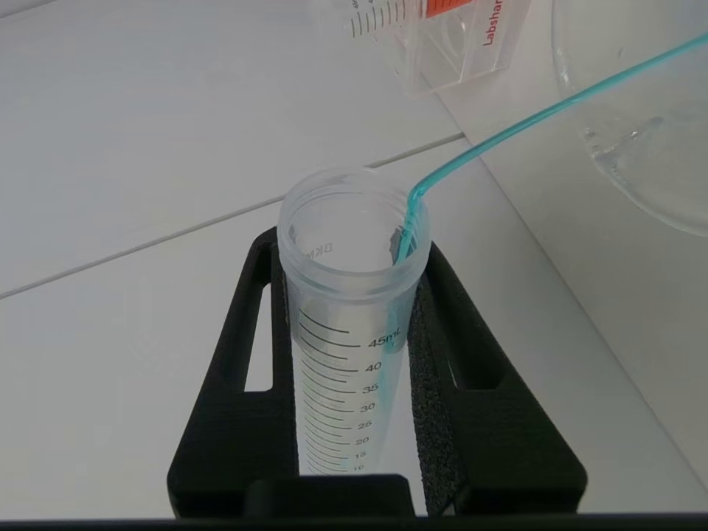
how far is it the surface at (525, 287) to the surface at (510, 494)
~319 mm
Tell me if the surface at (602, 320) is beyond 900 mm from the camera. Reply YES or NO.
NO
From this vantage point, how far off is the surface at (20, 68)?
~502 mm
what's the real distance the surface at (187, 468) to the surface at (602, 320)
~367 mm
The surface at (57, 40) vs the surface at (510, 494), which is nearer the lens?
the surface at (510, 494)
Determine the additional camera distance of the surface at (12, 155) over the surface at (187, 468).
~379 mm
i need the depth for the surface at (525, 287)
~366 mm
